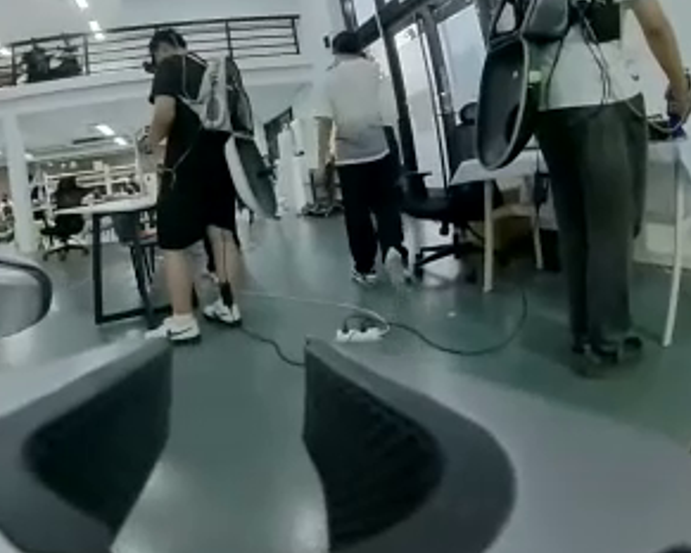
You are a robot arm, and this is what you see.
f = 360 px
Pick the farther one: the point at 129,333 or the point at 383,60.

the point at 383,60

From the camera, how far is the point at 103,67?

roughly 4.50m

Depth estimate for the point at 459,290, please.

roughly 2.35m

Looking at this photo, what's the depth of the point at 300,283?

roughly 2.78m

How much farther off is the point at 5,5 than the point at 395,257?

roughly 1.08m

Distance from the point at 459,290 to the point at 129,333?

roughly 2.02m

